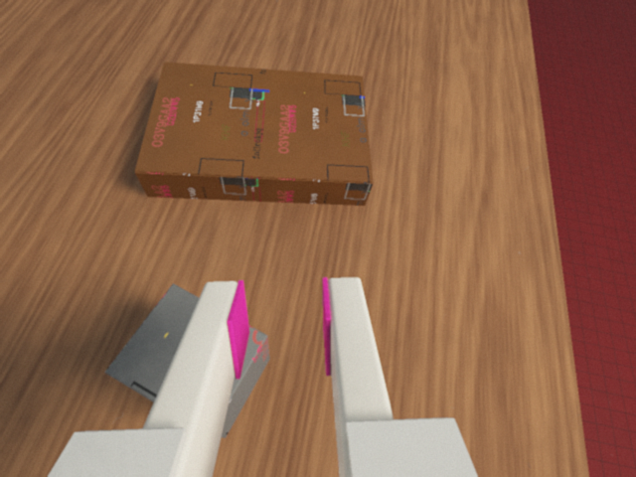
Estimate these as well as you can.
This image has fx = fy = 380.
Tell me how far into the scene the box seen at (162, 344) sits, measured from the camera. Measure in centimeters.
Approximately 21.0 centimeters

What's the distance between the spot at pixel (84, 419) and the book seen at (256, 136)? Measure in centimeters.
Approximately 24.5 centimeters

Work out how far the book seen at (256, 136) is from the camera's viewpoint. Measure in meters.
Approximately 0.334 meters

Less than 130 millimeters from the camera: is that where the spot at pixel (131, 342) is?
No

